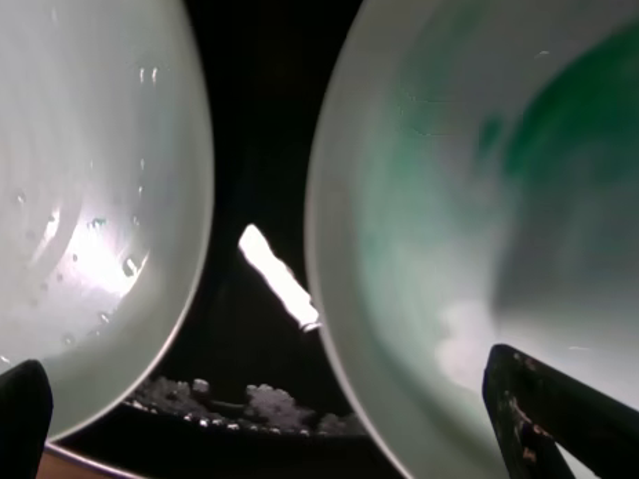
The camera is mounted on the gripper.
Input: Would the green-smeared plate at pixel x=507, y=189 need to travel left to come in line with the gripper, which stays still? True or false?
Output: True
Input: Would the gripper's fingertips be past the green-smeared plate at pixel x=507, y=189 after a 9 millimetres push forward? True or false?
Output: False
